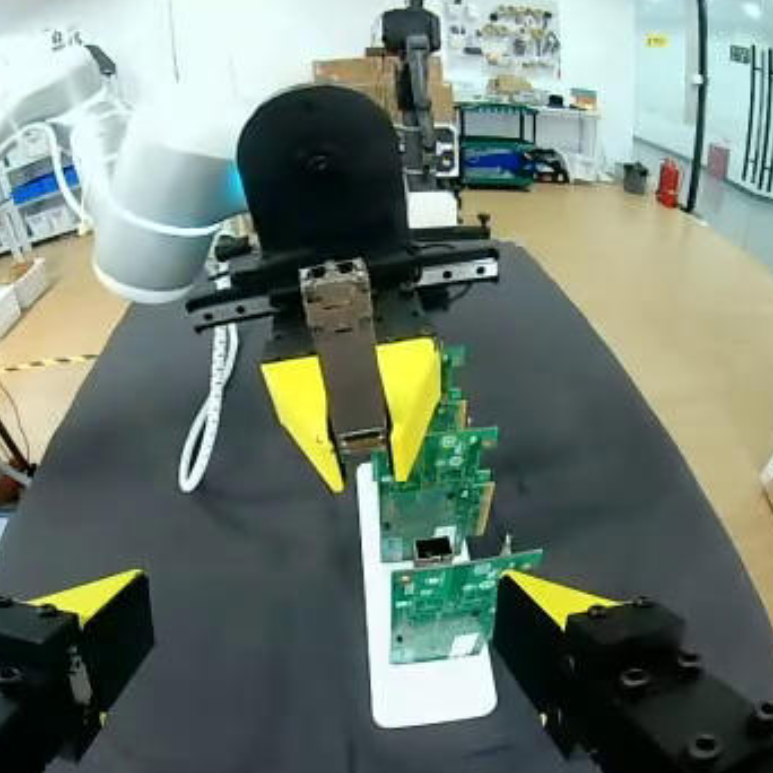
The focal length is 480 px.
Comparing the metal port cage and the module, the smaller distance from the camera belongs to the module.
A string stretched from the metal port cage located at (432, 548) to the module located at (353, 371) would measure 10 centimetres.
